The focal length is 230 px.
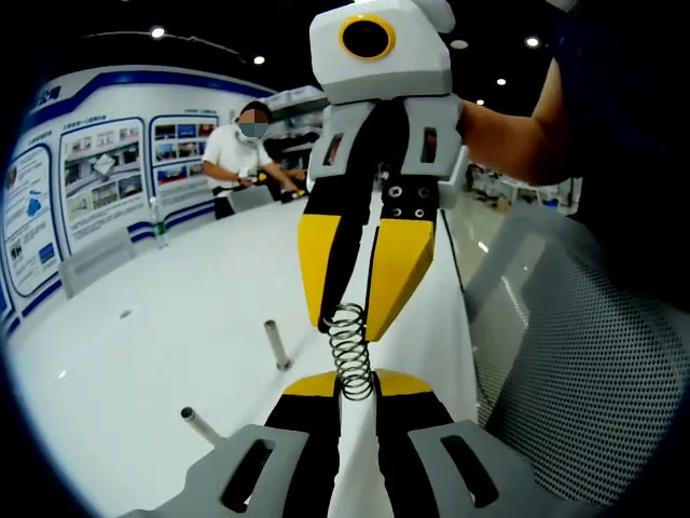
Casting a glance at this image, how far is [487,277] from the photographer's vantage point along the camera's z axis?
11.49 inches

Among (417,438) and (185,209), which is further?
(185,209)

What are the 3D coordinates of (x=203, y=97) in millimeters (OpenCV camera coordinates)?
(-1686, -1898, 1652)

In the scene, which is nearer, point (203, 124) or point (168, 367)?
point (168, 367)

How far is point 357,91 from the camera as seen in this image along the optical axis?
0.10 meters

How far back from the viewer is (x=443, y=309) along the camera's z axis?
0.29m

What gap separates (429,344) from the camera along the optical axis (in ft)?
0.77

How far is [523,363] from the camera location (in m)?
0.17

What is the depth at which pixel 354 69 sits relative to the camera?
89 millimetres

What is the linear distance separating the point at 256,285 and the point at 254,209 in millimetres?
1118

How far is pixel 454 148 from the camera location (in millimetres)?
85

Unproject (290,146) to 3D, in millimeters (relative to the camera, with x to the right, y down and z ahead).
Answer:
(-683, -1327, 2251)

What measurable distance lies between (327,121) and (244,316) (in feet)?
0.93

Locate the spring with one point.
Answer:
(350, 350)

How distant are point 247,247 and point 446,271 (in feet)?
1.72

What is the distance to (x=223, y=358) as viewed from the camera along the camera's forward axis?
0.22 meters

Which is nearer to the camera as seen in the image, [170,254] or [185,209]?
[170,254]

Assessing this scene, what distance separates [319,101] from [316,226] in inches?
104.06
